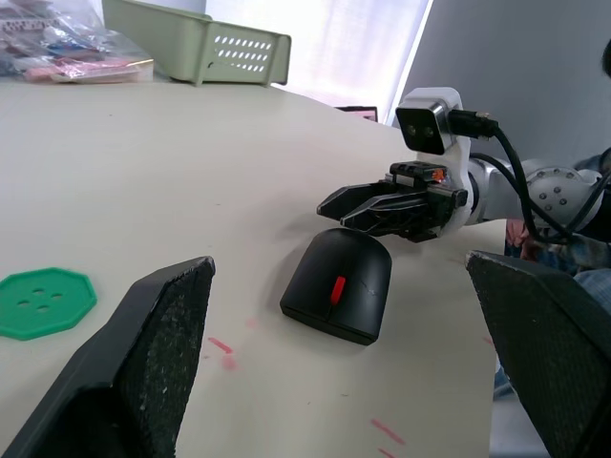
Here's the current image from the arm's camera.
From the camera's own point of view, is the green disc toward its right or left?
a) right b) left
-> b)
If this photo were flipped top-to-bottom, would the green disc be to the left or right of the computer mouse?
a) right b) left
-> b)
